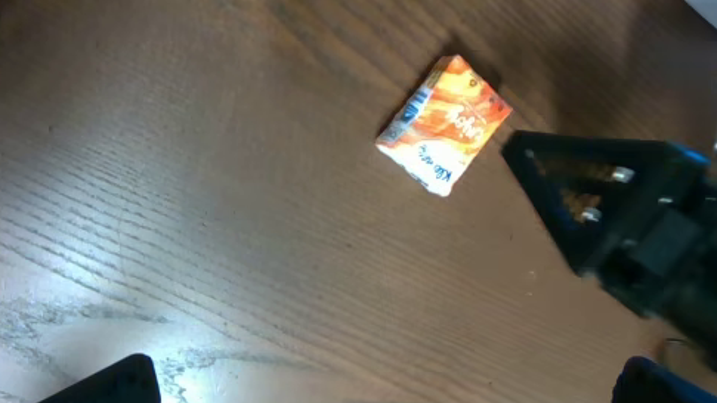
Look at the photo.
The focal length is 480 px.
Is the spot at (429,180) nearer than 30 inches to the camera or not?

Yes.

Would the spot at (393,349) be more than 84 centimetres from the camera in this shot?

No.

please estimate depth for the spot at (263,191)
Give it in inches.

11.8

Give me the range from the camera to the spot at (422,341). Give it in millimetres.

353

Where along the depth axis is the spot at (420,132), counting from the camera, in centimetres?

29.2

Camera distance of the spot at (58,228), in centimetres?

27.5

